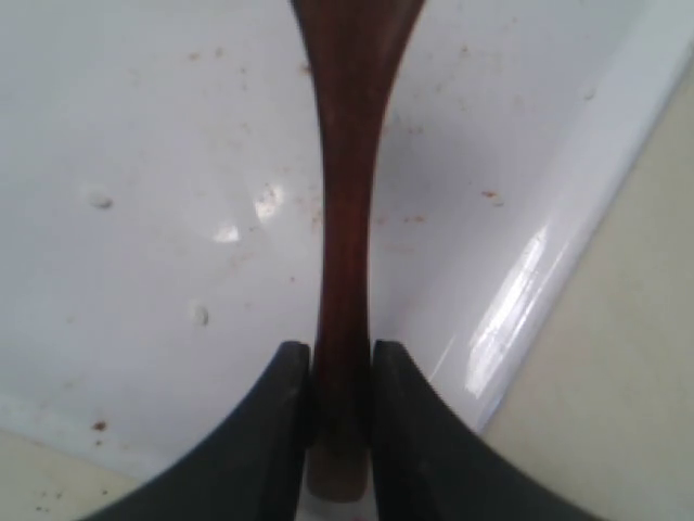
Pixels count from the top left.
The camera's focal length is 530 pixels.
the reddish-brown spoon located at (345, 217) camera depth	9.5 centimeters
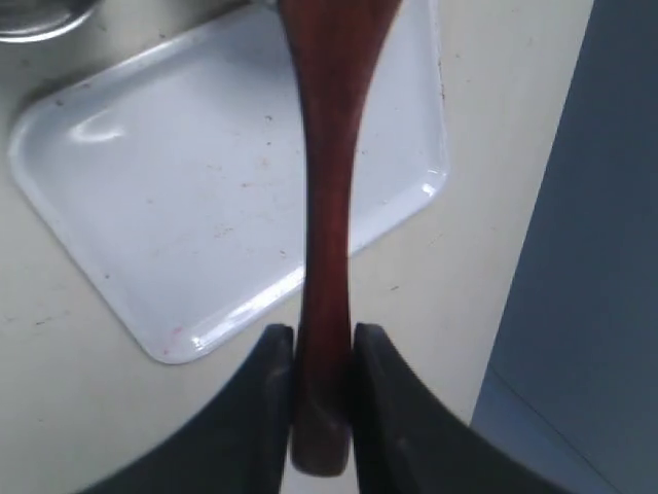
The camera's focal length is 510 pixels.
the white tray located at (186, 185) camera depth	28.9 centimeters
